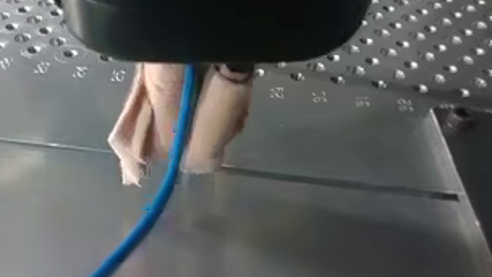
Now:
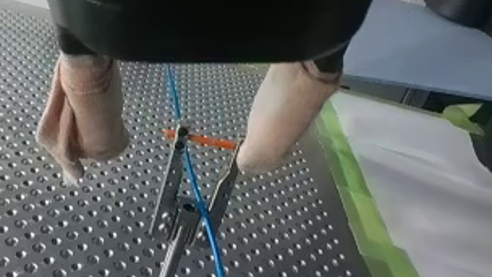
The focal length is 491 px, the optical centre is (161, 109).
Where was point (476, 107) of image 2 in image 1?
out of view
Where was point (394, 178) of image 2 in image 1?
out of view
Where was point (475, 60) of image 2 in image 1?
out of view
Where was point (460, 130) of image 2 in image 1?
out of view
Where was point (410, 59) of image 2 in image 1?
out of view
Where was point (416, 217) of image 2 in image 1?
out of view
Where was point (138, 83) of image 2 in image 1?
out of view
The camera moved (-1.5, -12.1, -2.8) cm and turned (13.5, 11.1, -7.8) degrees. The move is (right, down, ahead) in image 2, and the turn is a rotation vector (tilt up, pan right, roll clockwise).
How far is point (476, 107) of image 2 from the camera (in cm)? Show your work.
In image 1: out of view, so can't triangulate
Depth ≈ 87.9 cm
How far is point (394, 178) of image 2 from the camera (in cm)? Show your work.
In image 1: out of view, so can't triangulate
Depth ≈ 60.3 cm
